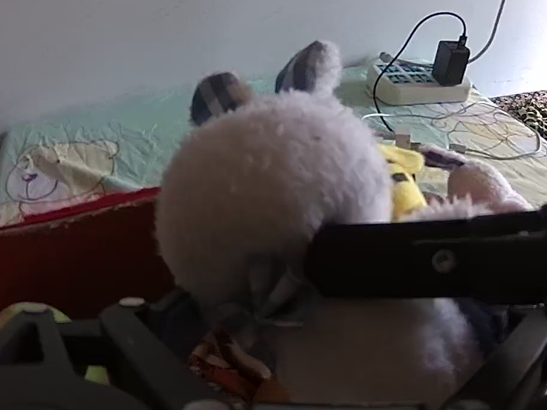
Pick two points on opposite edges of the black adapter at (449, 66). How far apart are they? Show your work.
Actual size ≈ 7.4 cm
Opposite edges: (445, 86), (456, 40)
Size in the image = √((456 − 445)² + (86 − 40)²) = 47 px
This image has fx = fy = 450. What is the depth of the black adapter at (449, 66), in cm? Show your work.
Distance from the camera = focal length × actual size / size in the image = 450 × 7.4 / 47 = 70.9 cm
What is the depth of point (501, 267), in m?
0.079
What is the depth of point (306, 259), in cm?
10.3
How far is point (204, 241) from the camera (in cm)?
11.1
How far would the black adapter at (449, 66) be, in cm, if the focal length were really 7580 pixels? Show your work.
Distance from the camera = focal length × actual size / size in the image = 7580 × 7.4 / 47 = 1193.4 cm
